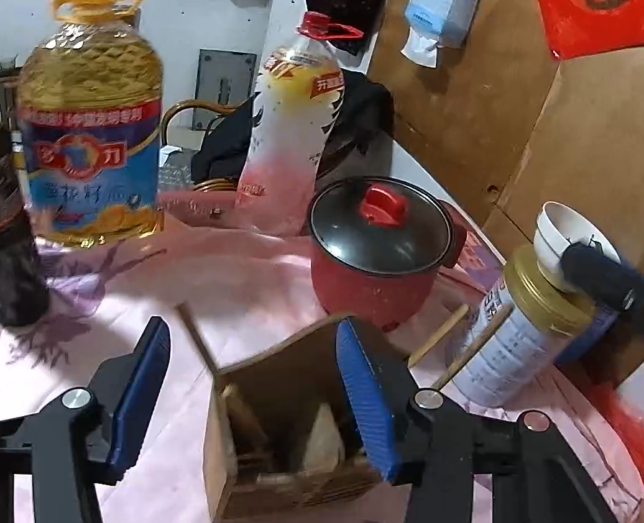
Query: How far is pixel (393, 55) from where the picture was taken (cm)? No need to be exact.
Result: ~99cm
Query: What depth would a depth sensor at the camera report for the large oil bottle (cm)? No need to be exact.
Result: ~30cm
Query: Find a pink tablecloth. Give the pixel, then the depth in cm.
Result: (154, 521), 25cm
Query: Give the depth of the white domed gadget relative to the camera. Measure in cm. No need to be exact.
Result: not in frame
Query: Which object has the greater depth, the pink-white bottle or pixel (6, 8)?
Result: pixel (6, 8)
